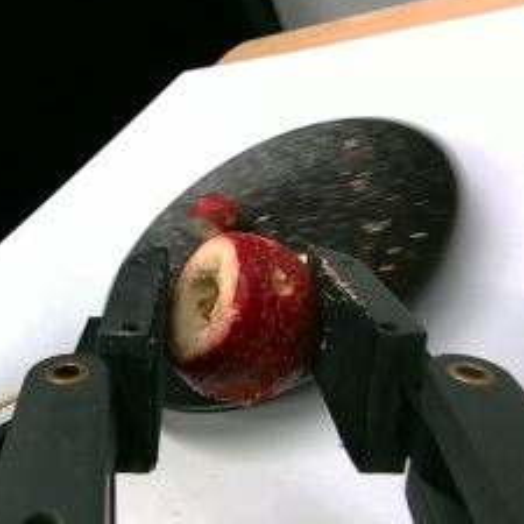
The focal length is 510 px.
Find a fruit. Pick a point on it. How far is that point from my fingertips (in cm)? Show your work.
Where the fingertips would meet: at (234, 273), depth ≈ 11.2 cm
Fruit: at (245, 301), depth ≈ 8.3 cm
Ahead = object depth - fingertip depth = 8.3 - 11.2 = -2.9 cm
Right of the fingertips ≈ -0.1 cm
Down from the fingertips ≈ 0.3 cm
Straight-line distance = √(ahead² + right² + down²) = √((-2.9)² + (-0.1)² + 0.3²) = 2.9 cm
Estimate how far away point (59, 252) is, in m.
0.496
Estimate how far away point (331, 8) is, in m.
1.018
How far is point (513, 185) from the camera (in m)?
0.236
